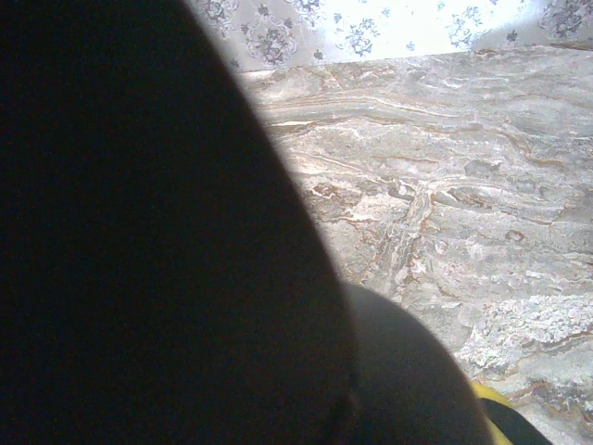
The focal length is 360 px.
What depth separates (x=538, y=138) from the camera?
358mm

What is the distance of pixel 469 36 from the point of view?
0.43m

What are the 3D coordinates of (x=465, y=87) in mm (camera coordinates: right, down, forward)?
(193, -156, 414)

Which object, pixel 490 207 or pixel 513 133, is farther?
pixel 513 133

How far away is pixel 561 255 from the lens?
0.29m

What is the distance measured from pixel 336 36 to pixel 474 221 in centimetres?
28.4

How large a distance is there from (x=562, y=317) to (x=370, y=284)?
5.67 inches

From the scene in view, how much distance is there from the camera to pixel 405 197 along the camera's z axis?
34.9 centimetres

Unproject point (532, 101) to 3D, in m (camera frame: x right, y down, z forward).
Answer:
(0.252, -0.131, 0.385)

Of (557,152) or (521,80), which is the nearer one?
(557,152)

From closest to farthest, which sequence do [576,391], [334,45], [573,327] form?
1. [576,391]
2. [573,327]
3. [334,45]

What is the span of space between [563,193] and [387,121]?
183 mm

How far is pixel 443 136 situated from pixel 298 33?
221 mm

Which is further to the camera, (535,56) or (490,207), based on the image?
(535,56)

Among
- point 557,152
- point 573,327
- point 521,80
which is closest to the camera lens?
point 573,327

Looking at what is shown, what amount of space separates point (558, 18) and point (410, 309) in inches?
14.96

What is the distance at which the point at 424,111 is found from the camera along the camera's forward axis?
0.41 meters

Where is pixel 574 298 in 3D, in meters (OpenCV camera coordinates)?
(0.212, 0.058, 0.274)

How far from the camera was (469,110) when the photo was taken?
394 millimetres

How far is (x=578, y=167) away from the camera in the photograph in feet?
1.09

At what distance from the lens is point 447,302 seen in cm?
28.9

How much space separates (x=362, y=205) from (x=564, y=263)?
0.17 m

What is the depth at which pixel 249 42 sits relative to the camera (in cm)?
46.5
